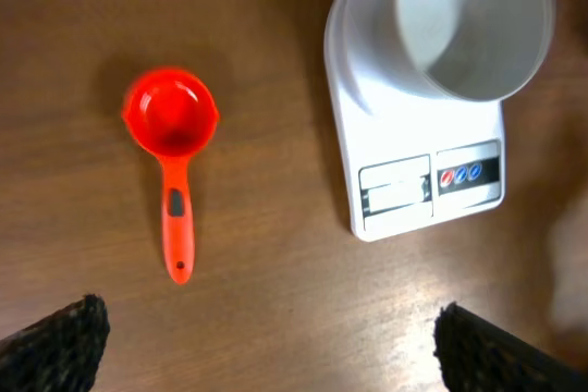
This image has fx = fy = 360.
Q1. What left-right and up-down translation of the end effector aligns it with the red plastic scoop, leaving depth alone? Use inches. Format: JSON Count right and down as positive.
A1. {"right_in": -3.0, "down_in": -0.7}

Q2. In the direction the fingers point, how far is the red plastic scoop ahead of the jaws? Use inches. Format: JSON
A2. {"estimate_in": 7.1}

